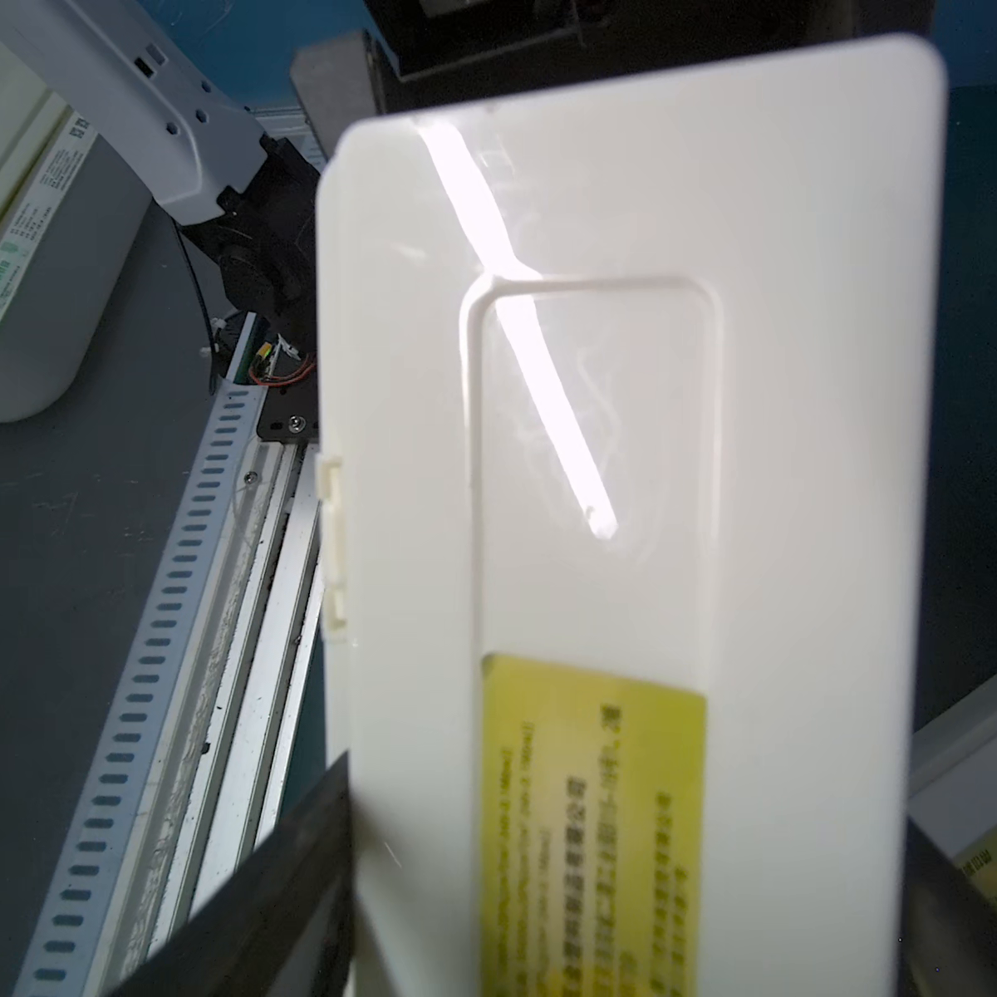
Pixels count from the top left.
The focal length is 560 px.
### Is the lid at <629, 272> less than 3.4 cm from where the fingers end? Return JSON.
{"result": false}

### The glossy yellow-green label strip at <590, 825>: nearer than 4.1 cm to the end effector's fingertips? Return JSON.
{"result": true}

